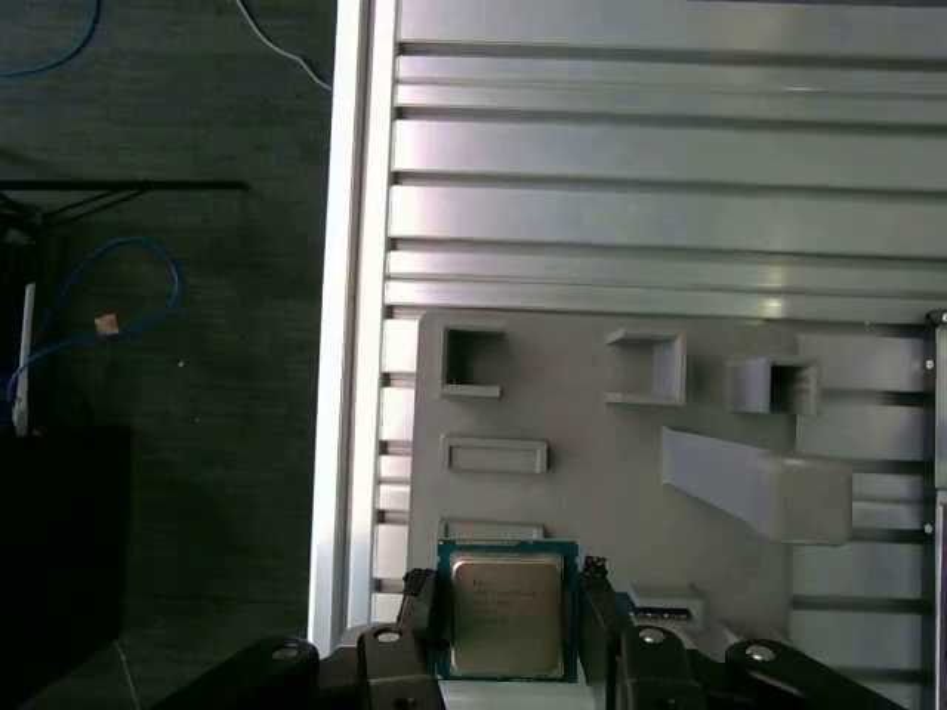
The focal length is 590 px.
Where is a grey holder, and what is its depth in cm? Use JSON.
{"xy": [793, 499], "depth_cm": 19.3}
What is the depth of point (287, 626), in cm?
117.8
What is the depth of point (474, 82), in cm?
35.1
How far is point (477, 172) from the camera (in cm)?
34.9
